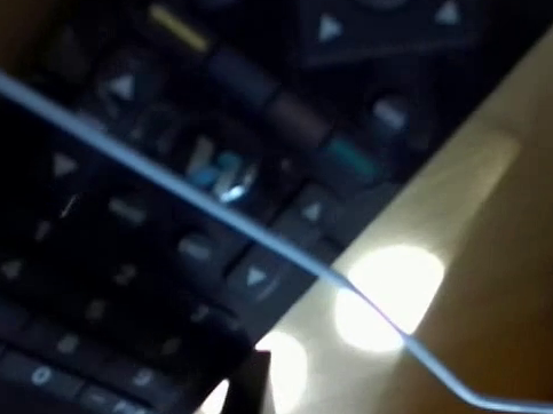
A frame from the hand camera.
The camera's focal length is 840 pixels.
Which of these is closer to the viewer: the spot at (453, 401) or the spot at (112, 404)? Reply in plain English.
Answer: Of the two, the spot at (453, 401) and the spot at (112, 404), the one nearest the camera is the spot at (112, 404).
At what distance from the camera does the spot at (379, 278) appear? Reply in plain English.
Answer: The scene depth at the spot at (379, 278) is 17.5 centimeters.
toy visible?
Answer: no
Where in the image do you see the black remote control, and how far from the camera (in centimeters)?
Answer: (62, 239), 12.8 centimeters
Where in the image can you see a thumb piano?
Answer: I don't see the thumb piano anywhere in the frame.
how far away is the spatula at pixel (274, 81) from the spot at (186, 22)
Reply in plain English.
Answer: I can't answer that: there isn't a spatula in the photo.
